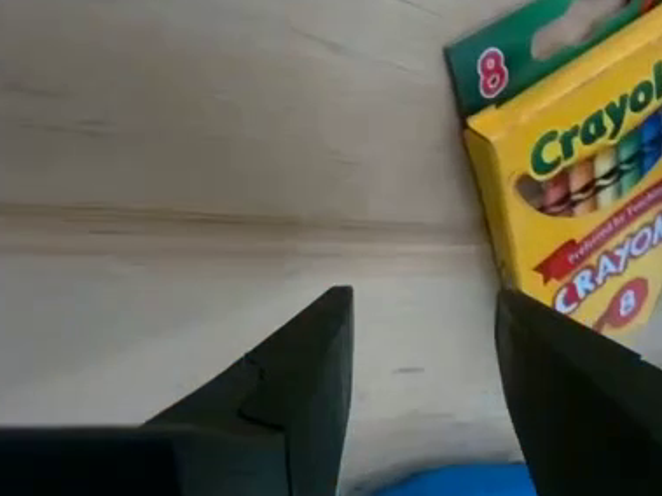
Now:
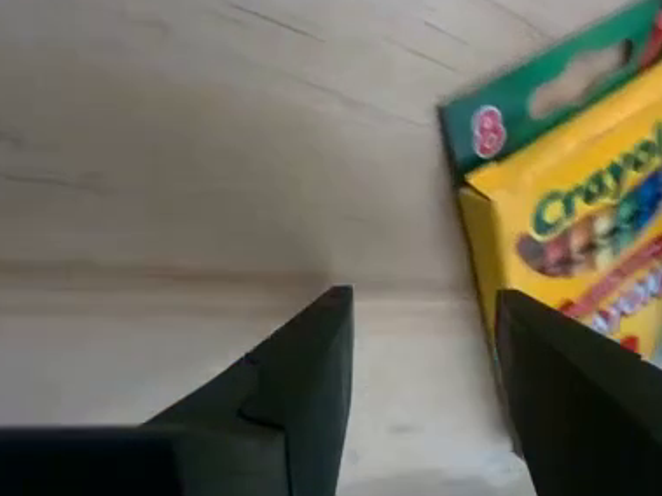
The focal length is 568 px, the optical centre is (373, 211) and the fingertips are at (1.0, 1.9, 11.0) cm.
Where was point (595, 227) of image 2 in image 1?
[595, 167]
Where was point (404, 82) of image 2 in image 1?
[387, 29]
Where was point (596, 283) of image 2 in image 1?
[600, 224]
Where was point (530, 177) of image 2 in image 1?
[529, 118]
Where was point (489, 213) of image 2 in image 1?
[489, 155]
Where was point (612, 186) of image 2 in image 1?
[610, 126]
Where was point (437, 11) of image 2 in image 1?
out of view
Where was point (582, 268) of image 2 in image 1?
[584, 207]
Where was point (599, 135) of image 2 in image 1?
[598, 75]
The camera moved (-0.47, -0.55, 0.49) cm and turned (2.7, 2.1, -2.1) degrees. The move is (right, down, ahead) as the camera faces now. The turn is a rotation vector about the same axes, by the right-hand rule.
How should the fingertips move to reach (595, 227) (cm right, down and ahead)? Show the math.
Same point in image 1: (595, 167)
Lens distortion: small
Without the rotation = (595, 167) rotated by (-2.7, -2.1, 2.1) degrees = (572, 202)
Disparity in y = 202 - 227 = -25 px
Pixels from centre = 202 - 211 = -9 px
Depth = (focal length · move down - pixels from centre · move ahead) / disparity = (568 · (-0.55) - (-9) · 0.49) / (-25) = (-312.4 - (-4.41)) / (-25) = -307.99 / (-25) = 12.3 cm
Right of the camera = (x - centre x) · depth / focal length = (595 - 373) · 12.3 / 568 = 4.8 cm
Down from the camera = (y - centre y) · depth / focal length = (227 - 211) · 12.3 / 568 = 0.3 cm
Offset = (right, down, depth) - fingertips = (4.8, 0.3, 12.3) - (1.0, 1.9, 11.0) = (3.8, -1.6, 1.3) cm
Between the fingers? no
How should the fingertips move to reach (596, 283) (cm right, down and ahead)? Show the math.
Same point in image 1: (600, 224)
Lens distortion: small
Without the rotation = (600, 224) rotated by (-2.7, -2.1, 2.1) degrees = (576, 258)
Disparity in y = 258 - 283 = -25 px
Pixels from centre = 258 - 211 = 47 px
Depth = (focal length · move down - pixels from centre · move ahead) / disparity = (568 · (-0.55) - 47 · 0.49) / (-25) = (-312.4 - 23.03) / (-25) = -335.43 / (-25) = 13.4 cm
Right of the camera = (x - centre x) · depth / focal length = (596 - 373) · 13.4 / 568 = 5.3 cm
Down from the camera = (y - centre y) · depth / focal length = (283 - 211) · 13.4 / 568 = 1.7 cm
Offset = (right, down, depth) - fingertips = (5.3, 1.7, 13.4) - (1.0, 1.9, 11.0) = (4.3, -0.2, 2.4) cm
Between the fingers? no
